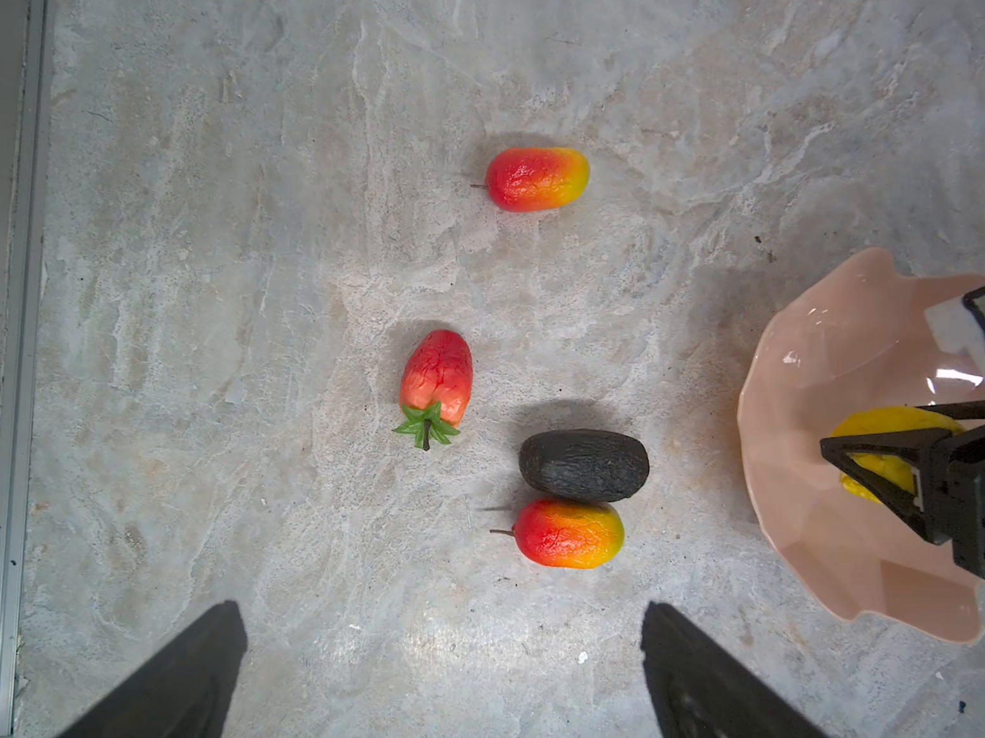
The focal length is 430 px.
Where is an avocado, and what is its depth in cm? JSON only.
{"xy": [591, 466], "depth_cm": 30.0}
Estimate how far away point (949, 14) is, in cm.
39.8
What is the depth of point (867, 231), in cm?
37.5
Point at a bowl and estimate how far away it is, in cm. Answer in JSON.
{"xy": [850, 355], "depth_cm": 36.0}
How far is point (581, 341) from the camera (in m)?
0.347
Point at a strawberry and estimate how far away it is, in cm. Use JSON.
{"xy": [434, 395], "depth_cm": 29.2}
